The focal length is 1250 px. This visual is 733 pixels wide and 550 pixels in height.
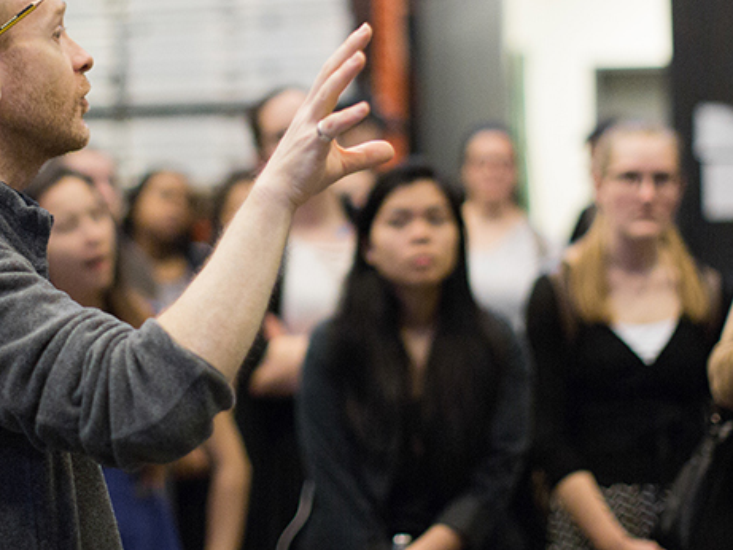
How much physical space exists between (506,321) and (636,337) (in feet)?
1.09

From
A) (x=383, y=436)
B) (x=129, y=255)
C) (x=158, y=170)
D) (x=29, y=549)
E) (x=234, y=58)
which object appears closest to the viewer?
(x=29, y=549)

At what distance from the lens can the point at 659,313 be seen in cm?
326

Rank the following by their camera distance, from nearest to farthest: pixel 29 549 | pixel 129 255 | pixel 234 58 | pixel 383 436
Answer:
pixel 29 549
pixel 383 436
pixel 129 255
pixel 234 58

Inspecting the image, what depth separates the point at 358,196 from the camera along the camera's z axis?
4237 mm

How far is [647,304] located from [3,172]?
2.11 meters

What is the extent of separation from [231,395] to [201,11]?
173 inches

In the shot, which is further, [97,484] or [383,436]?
[383,436]

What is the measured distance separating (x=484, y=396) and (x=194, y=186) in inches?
109

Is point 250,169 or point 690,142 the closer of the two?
point 250,169

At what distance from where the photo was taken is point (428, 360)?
3055 mm

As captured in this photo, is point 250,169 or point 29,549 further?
point 250,169

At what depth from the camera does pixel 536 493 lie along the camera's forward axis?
3244mm

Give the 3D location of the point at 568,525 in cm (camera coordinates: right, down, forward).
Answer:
(48, 60, 306)

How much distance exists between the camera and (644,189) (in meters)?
3.33

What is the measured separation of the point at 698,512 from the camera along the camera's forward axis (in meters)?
2.48

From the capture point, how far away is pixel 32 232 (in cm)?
155

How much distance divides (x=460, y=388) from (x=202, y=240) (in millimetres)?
2578

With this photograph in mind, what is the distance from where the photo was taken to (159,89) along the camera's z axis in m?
5.53

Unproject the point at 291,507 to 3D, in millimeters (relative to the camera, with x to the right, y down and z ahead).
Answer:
(-210, 650, 3481)

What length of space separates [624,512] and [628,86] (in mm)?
7034

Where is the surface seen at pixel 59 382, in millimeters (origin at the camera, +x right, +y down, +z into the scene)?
(-314, 110, 1258)

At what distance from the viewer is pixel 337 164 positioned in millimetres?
1489
